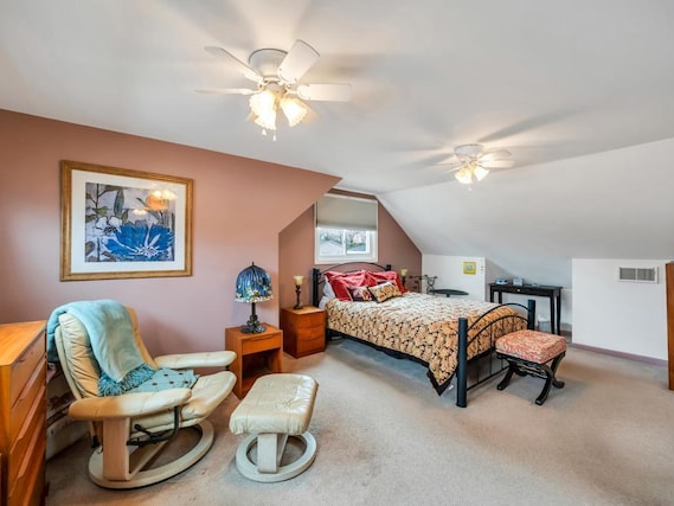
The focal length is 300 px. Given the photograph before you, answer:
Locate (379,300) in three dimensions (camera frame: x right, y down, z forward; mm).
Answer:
(604, 669, 4238)

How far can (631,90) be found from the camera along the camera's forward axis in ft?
6.05

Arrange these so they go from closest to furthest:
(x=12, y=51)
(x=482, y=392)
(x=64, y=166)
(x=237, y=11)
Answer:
(x=237, y=11), (x=12, y=51), (x=64, y=166), (x=482, y=392)

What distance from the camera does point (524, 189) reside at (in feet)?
12.2

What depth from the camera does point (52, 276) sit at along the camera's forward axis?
7.83 feet

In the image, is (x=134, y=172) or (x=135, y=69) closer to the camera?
(x=135, y=69)

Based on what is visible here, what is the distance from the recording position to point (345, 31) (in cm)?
139

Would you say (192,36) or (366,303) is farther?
(366,303)

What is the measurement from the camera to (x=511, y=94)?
6.30ft

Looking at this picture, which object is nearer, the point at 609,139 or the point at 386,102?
the point at 386,102

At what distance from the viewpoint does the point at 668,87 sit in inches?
71.2

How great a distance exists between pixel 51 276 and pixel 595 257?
20.4 ft

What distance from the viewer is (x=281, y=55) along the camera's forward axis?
1546 millimetres

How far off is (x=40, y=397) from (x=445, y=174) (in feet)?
13.6

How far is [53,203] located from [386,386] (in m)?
3.40

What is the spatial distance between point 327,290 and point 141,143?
2931mm

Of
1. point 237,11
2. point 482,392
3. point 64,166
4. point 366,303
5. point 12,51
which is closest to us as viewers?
point 237,11

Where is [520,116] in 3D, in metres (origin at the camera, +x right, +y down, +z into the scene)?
(1.37, -1.02, 2.23)

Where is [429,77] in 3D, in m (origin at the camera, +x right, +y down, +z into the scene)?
(0.54, -1.02, 1.75)

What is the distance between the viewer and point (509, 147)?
2861 mm

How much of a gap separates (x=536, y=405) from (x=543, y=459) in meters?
0.81

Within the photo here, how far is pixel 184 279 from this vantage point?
9.84ft

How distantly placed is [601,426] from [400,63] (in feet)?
10.5
